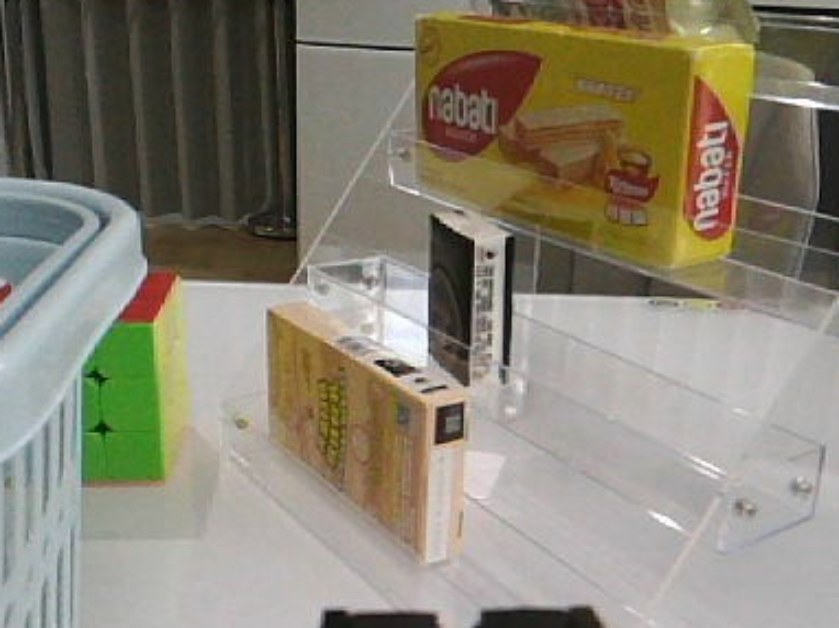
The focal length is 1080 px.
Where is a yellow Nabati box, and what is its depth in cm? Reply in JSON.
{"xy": [600, 137], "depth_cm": 47.6}
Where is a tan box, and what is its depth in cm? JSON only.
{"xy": [374, 422], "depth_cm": 50.6}
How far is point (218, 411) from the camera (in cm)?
66.5
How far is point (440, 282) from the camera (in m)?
0.527
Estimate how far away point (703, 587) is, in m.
0.505
